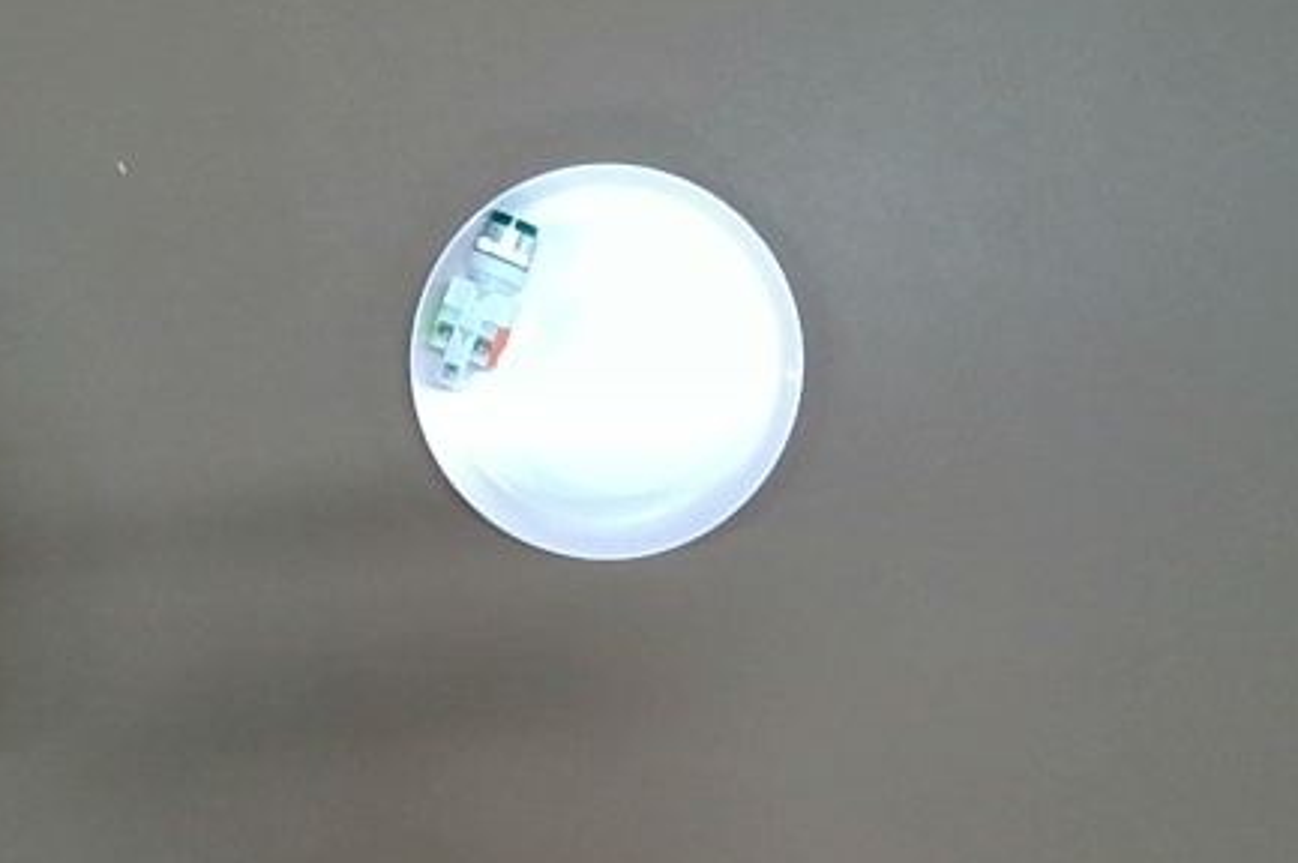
The real width of the plate is roughly 185mm.
The distance from the camera to the plate is 564mm.
